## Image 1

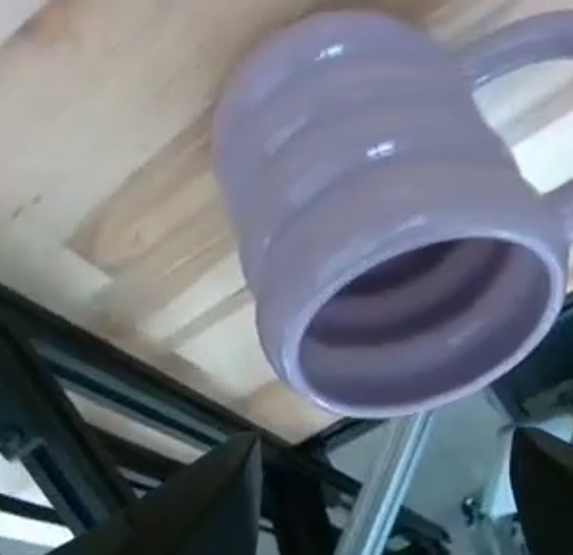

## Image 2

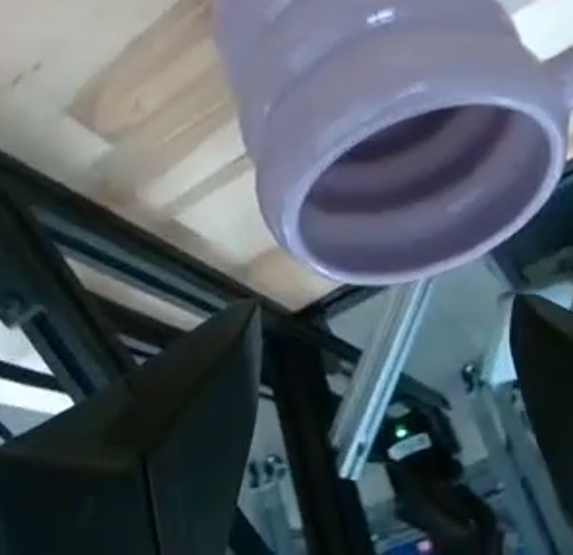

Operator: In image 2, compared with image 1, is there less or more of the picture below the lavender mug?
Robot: more
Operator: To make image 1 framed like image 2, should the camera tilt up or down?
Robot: down
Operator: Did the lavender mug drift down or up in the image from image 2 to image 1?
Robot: down
